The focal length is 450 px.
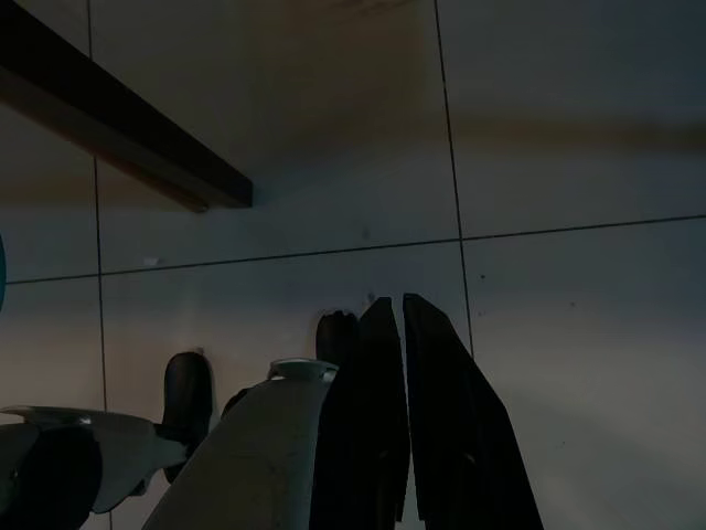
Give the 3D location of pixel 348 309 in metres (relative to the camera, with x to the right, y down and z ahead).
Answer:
(-0.009, 0.077, 0.668)

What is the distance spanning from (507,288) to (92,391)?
661 millimetres

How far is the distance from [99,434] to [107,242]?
1.253 ft

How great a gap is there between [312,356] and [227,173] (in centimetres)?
29.0

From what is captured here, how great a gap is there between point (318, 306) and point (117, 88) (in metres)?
0.398

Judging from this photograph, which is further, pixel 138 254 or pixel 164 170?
pixel 138 254

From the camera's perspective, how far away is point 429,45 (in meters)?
0.690

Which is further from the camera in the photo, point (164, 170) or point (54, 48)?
point (164, 170)

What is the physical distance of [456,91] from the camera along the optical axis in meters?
0.682

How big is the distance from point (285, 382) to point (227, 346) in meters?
0.420

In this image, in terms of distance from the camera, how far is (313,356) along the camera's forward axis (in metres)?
0.667

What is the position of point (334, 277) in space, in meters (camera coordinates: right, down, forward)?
(-0.029, 0.029, 0.674)

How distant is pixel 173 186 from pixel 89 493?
0.366 meters

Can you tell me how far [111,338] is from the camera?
0.700 metres

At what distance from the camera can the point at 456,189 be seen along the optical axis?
66.8 centimetres

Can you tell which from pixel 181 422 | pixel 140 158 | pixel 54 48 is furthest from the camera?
pixel 181 422

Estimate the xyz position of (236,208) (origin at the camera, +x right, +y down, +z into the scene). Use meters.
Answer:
(-0.183, -0.078, 0.696)

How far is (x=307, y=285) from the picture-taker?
676 millimetres

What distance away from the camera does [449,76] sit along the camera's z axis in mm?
684

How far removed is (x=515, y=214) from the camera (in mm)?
657

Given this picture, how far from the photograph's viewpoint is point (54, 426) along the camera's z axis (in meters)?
0.383

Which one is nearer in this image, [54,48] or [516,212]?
[54,48]

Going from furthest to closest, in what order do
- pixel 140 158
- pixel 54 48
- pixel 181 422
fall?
pixel 181 422 → pixel 140 158 → pixel 54 48
